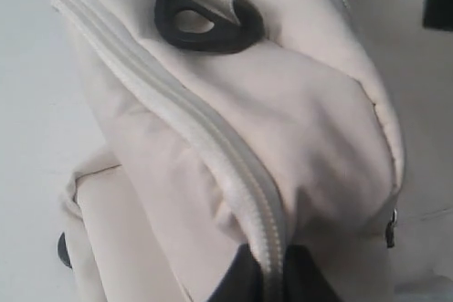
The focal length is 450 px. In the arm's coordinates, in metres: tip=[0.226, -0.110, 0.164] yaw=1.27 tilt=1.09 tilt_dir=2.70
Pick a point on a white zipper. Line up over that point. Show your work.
White zipper: at (248, 188)
Where the gripper would land: (273, 277)
Offset right in the image ≈ -0.012 m
Offset up in the image ≈ 0.011 m
Image right, in the arm's axes = (cos(yaw), sin(yaw)) = (cos(1.27), sin(1.27)) = (0.296, 0.955)
Image up, in the arm's axes = (-sin(yaw), cos(yaw)) = (-0.955, 0.296)
Move = offset right × image right + offset up × image up = -0.012 × (0.296, 0.955) + 0.011 × (-0.955, 0.296) = (-0.014, -0.008) m
Target = tip + move = (0.226, -0.110) + (-0.014, -0.008) = (0.212, -0.118) m
Length of the move = √((-0.014)² + (-0.008)²) = 0.016 m
Already lined up (within 0.02 m)? 0.016 < 0.02, so yes
